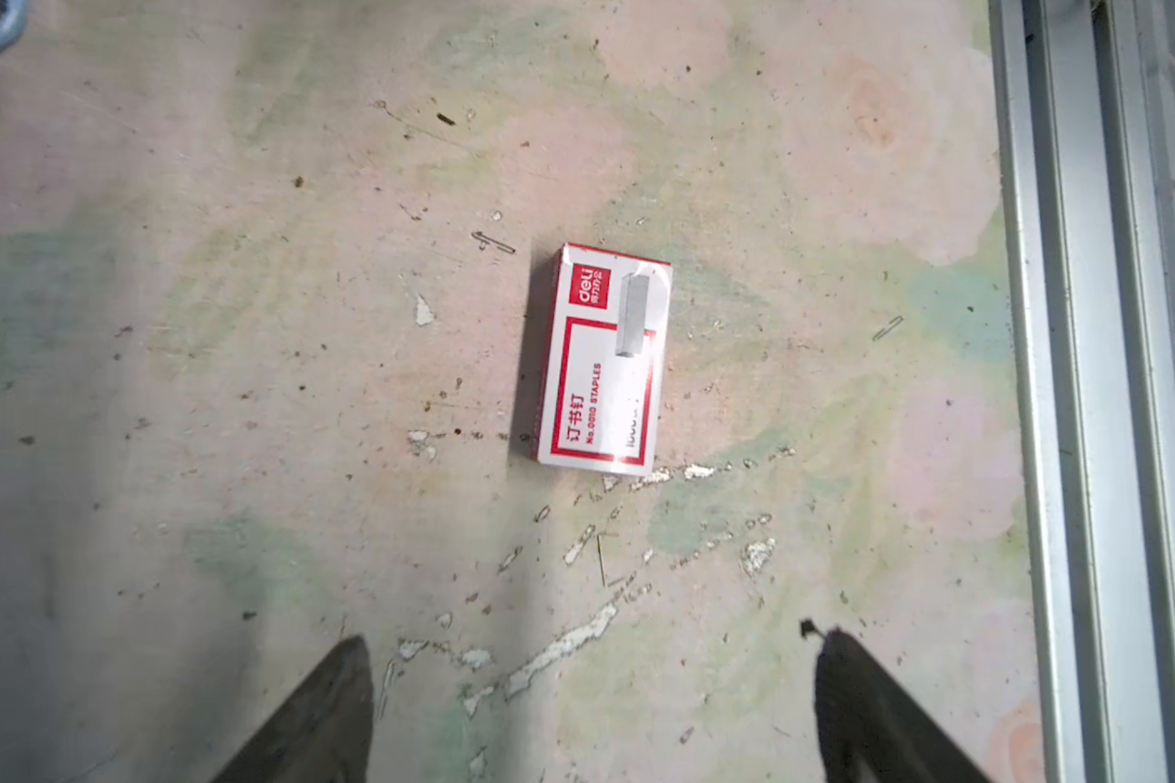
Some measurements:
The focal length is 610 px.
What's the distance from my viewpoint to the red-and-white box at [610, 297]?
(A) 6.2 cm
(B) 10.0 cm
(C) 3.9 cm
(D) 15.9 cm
(D)
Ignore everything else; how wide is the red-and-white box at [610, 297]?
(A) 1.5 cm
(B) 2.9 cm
(B)
